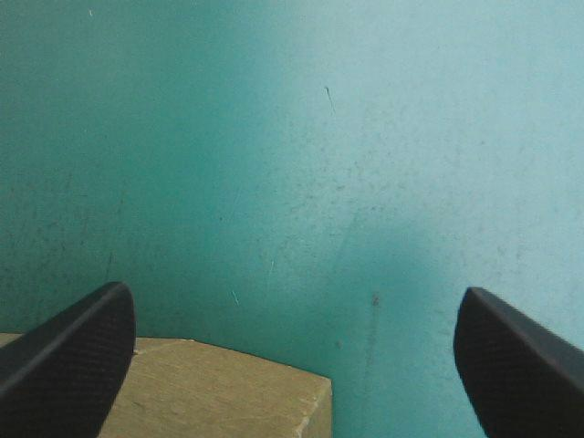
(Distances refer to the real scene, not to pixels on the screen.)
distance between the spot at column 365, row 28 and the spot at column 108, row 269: 25.2 cm.
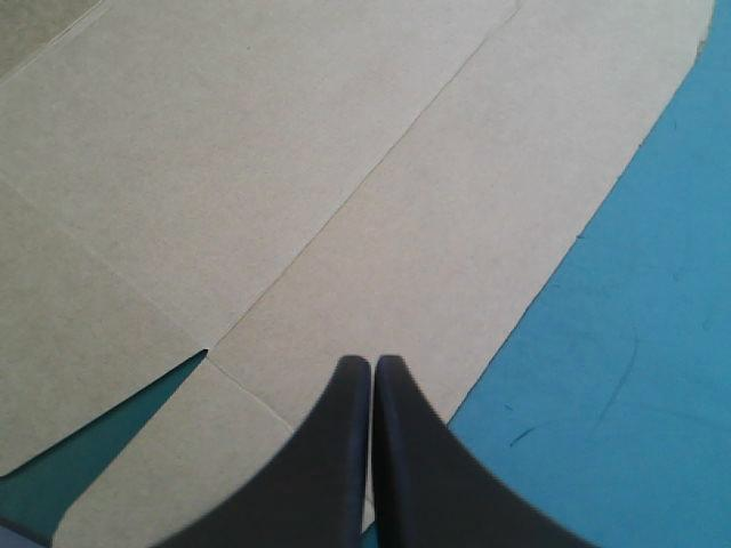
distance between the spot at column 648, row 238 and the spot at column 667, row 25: 13.4 cm.
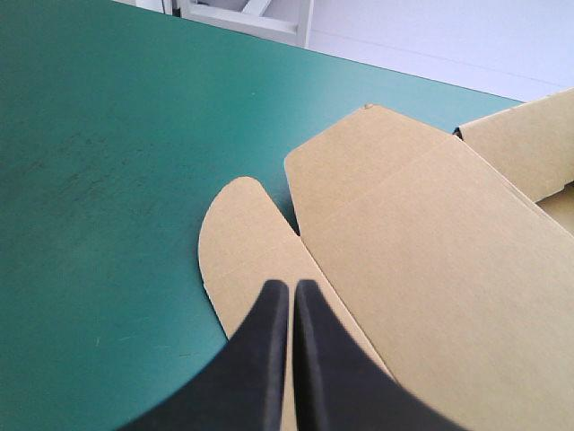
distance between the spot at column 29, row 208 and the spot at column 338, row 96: 41.3 cm.
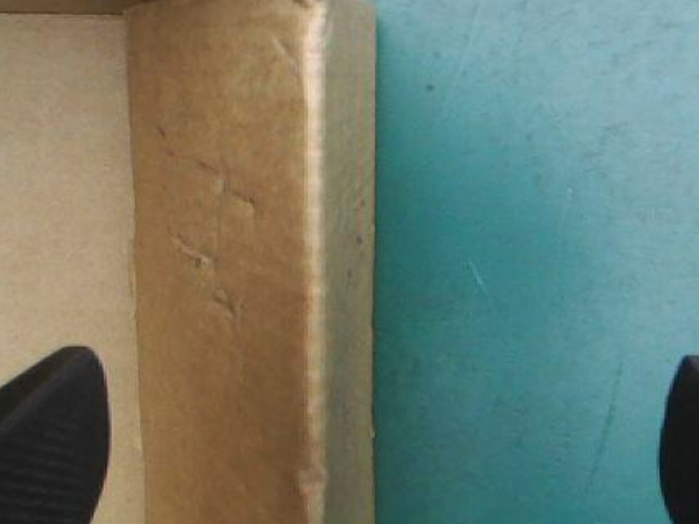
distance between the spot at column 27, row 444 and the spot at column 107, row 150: 15.0 cm.
